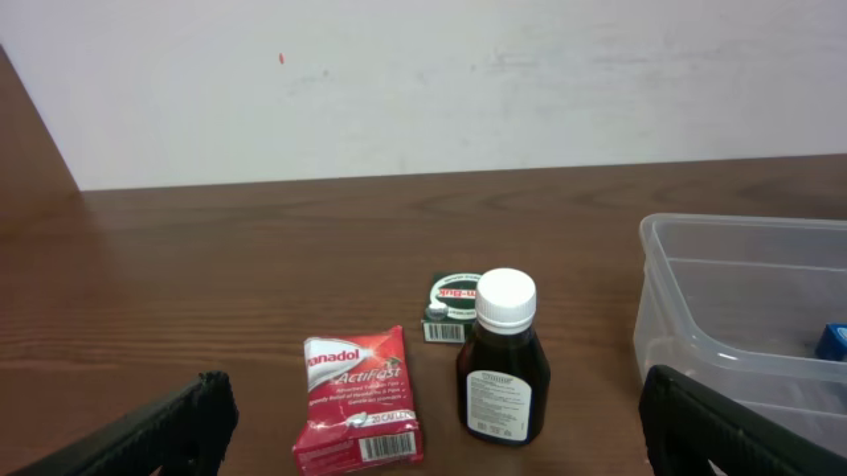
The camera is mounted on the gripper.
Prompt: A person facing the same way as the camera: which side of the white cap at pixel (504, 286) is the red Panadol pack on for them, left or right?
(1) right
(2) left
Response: (2) left

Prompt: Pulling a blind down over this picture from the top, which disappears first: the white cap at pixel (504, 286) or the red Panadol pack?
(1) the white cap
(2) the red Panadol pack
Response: (1) the white cap

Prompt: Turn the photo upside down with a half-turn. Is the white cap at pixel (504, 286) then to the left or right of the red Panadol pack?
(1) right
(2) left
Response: (2) left

